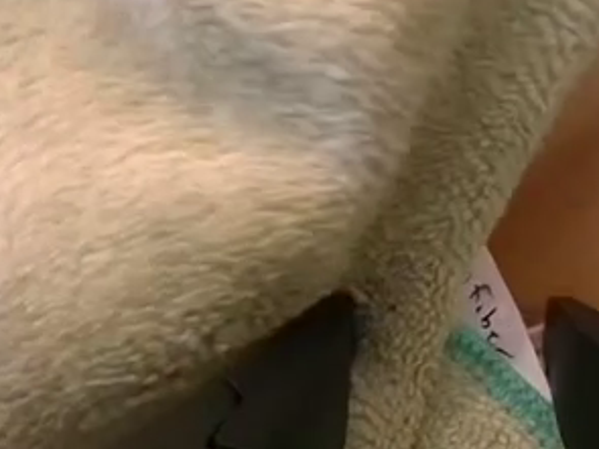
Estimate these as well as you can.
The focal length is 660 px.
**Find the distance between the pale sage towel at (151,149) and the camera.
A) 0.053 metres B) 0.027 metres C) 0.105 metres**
C)

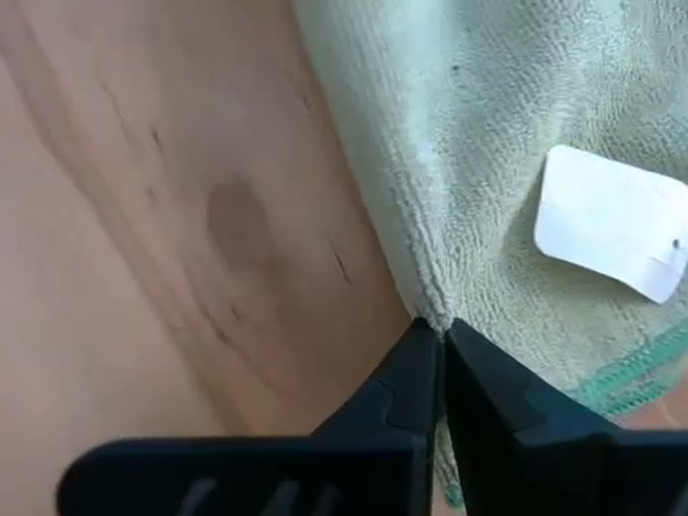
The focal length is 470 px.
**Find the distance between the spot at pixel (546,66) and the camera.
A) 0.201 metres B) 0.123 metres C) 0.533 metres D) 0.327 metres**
B)

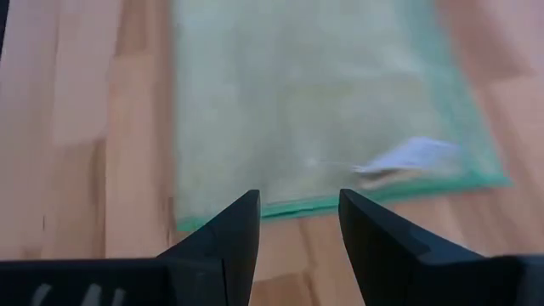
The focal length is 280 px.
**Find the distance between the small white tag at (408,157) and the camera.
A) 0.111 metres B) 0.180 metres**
B)

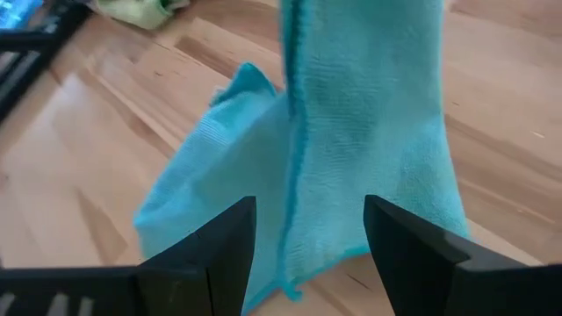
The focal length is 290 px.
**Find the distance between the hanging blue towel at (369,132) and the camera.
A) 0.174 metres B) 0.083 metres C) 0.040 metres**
A)

